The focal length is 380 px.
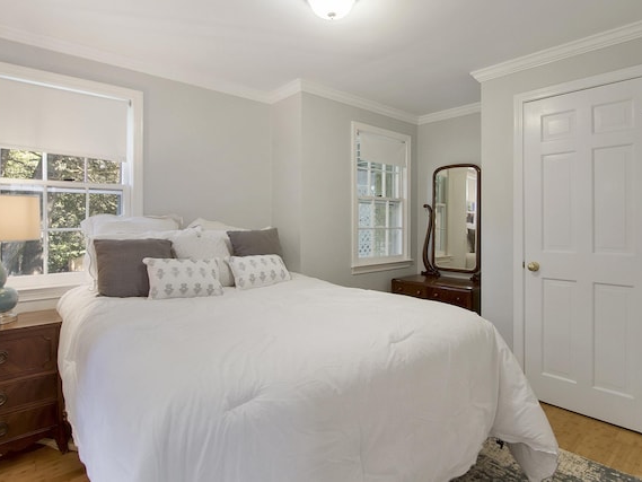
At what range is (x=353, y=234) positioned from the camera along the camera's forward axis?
146 inches

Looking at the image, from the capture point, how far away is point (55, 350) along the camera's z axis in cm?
216

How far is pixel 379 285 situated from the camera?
13.1ft

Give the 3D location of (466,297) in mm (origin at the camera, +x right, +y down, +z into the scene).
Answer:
(1289, 499, 3312)

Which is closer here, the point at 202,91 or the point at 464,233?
the point at 202,91

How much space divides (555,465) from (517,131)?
2.16 m

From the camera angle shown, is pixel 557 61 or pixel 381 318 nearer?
pixel 381 318

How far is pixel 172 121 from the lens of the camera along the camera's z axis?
304 centimetres

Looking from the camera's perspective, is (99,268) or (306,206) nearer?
(99,268)

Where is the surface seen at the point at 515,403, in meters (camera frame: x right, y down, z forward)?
(0.89, 0.75, 1.72)

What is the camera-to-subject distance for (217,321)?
165 cm

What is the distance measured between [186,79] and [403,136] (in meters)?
2.25

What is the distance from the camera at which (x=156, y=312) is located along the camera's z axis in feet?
5.95

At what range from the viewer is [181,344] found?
4.40 feet

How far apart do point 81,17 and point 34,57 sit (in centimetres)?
52

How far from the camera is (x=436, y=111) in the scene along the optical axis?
403 centimetres

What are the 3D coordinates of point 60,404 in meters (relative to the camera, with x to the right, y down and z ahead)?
(-1.44, 0.91, 2.14)

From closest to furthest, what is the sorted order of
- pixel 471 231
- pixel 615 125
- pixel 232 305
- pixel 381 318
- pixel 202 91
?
1. pixel 381 318
2. pixel 232 305
3. pixel 615 125
4. pixel 202 91
5. pixel 471 231

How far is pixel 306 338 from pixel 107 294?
133cm

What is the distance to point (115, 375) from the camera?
4.14 feet

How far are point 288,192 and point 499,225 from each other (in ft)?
5.86

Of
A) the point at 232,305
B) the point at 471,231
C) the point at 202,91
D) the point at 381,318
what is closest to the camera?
the point at 381,318

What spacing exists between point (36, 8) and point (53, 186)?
3.50ft
